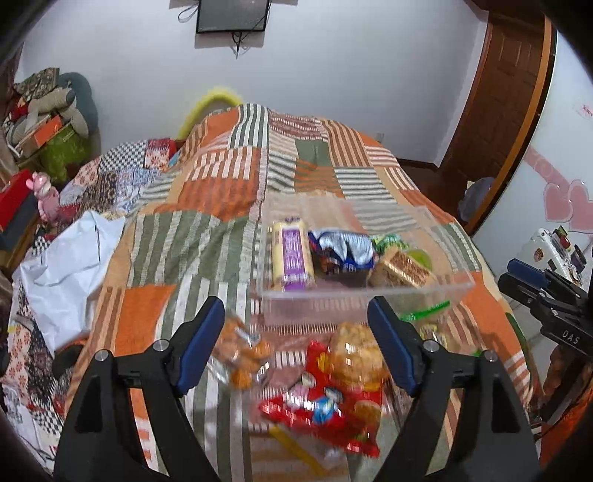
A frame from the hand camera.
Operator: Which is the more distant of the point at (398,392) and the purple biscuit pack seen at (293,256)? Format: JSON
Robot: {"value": "purple biscuit pack seen at (293,256)"}
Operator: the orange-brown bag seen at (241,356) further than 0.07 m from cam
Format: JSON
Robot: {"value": true}
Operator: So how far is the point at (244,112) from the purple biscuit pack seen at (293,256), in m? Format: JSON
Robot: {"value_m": 0.601}
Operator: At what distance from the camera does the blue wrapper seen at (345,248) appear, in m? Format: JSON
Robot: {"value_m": 0.267}
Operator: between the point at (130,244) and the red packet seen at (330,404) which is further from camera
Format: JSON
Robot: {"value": "point at (130,244)"}
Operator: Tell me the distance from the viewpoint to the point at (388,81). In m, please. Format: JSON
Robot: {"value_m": 1.314}
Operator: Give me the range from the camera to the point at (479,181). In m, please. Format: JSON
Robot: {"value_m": 1.360}
